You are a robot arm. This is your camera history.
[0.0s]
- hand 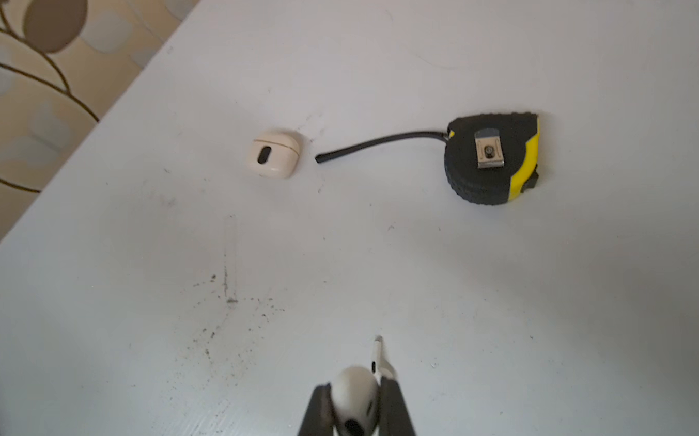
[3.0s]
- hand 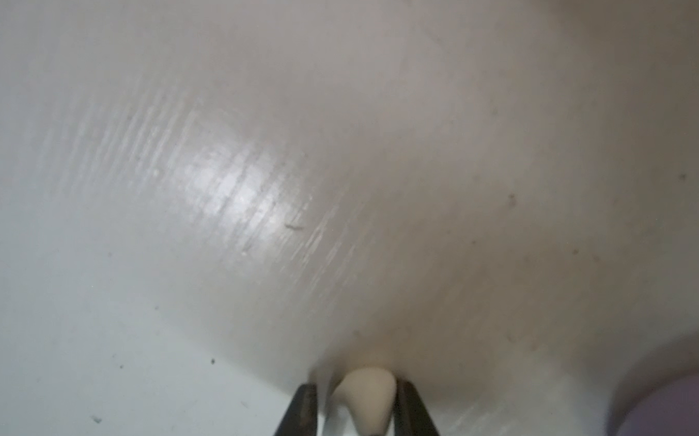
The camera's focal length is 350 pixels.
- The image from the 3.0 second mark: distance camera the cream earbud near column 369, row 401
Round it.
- 9 centimetres
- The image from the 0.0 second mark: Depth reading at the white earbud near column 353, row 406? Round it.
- 9 centimetres
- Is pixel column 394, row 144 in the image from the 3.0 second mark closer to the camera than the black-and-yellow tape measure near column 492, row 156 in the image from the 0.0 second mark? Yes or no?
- Yes
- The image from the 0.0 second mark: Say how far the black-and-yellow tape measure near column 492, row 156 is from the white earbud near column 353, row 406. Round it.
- 23 centimetres
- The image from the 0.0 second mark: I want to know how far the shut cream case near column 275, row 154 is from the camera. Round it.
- 34 centimetres
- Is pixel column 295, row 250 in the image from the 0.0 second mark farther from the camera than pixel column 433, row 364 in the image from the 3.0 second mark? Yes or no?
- Yes
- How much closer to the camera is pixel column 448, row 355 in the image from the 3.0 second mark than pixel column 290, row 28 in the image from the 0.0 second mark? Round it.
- 35 centimetres
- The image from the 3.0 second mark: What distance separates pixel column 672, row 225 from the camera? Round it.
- 7 centimetres
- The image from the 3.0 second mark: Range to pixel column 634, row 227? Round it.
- 8 centimetres
